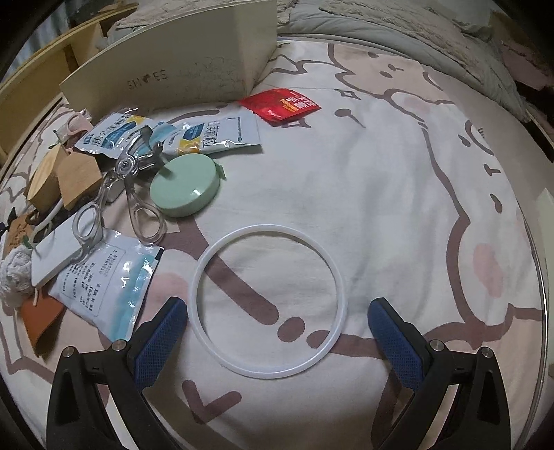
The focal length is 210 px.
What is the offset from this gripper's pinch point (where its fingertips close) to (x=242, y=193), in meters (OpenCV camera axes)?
(-0.024, -0.064, 0.003)

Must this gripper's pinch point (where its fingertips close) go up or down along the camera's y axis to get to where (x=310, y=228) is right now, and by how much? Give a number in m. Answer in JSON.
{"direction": "up", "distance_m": 0.042}

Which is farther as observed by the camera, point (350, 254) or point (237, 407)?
point (350, 254)

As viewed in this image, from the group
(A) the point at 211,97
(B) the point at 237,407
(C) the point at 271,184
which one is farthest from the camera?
(A) the point at 211,97

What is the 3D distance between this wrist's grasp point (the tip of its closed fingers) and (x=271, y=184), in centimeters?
7.2

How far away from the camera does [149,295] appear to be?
102 mm

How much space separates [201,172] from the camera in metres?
0.129

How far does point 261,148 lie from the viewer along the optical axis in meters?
0.151

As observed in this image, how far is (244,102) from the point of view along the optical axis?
0.614 feet

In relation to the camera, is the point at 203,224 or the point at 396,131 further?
the point at 396,131

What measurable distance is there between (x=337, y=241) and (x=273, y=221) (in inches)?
1.51

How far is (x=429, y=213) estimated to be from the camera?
4.99 inches

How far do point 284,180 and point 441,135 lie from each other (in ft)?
0.692

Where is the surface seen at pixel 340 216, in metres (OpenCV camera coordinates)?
(0.037, -0.013, 0.126)

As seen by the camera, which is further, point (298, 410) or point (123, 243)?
point (123, 243)

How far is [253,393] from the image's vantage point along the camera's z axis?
0.081m

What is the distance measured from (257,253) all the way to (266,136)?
100 mm

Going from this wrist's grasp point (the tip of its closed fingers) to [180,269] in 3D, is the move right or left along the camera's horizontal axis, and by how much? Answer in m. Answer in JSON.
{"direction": "left", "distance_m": 0.057}

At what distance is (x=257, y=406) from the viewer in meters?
0.078

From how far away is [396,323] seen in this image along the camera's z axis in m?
0.078

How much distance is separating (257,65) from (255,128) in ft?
0.460

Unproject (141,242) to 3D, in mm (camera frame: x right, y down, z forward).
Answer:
(-88, 3, 116)

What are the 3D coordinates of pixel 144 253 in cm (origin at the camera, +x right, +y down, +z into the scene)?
(-8.3, 0.9, 11.3)

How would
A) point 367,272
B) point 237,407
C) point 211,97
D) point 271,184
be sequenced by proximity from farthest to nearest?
point 211,97
point 271,184
point 367,272
point 237,407

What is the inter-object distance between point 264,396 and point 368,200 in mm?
130

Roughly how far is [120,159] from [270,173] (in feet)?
0.353

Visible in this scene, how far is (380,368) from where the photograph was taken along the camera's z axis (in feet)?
0.282
